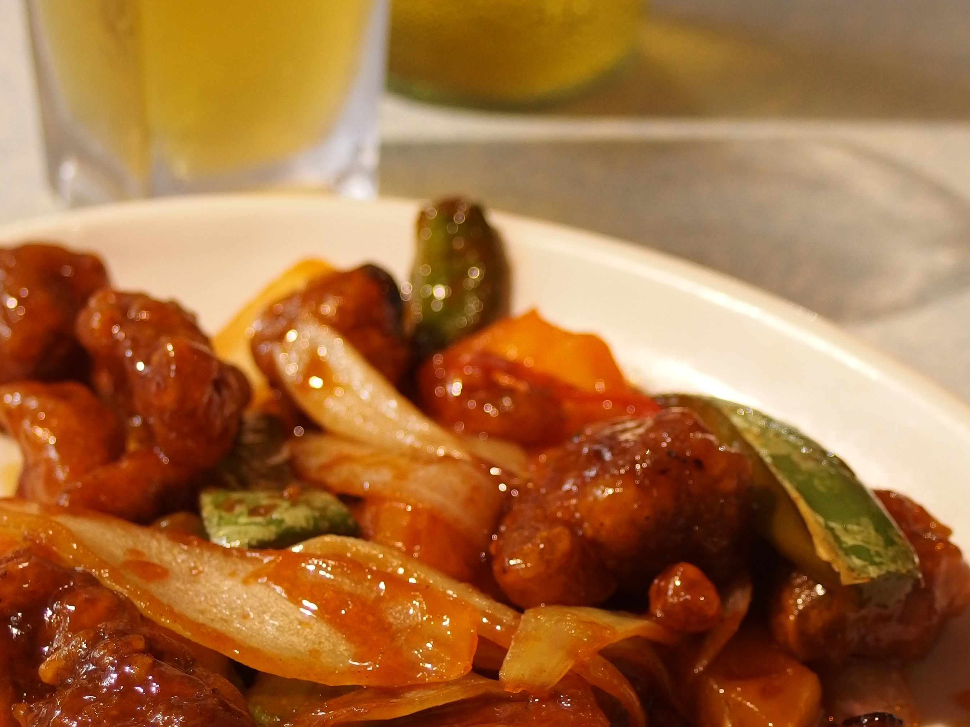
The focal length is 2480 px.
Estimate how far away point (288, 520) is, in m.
0.345
